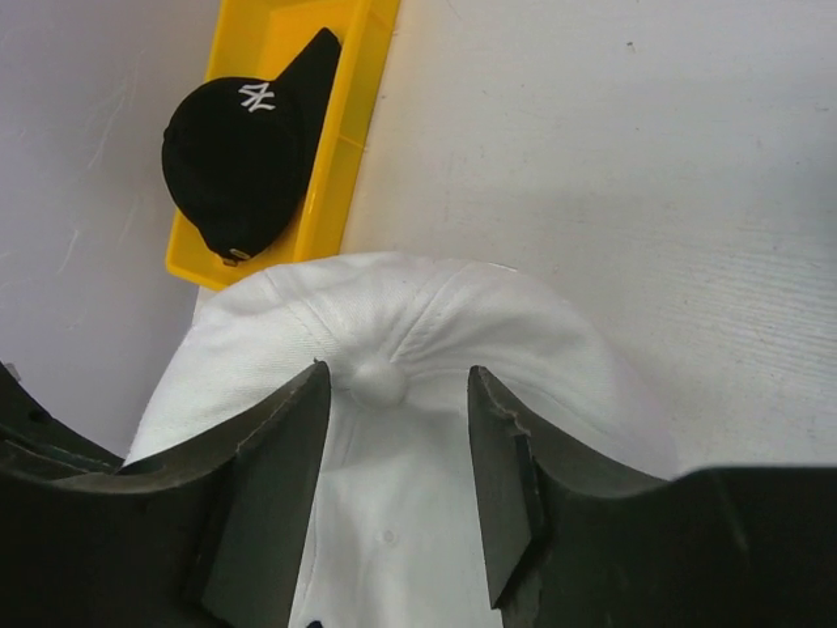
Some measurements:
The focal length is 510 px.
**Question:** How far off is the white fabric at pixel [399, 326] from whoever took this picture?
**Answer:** 15.7 cm or so.

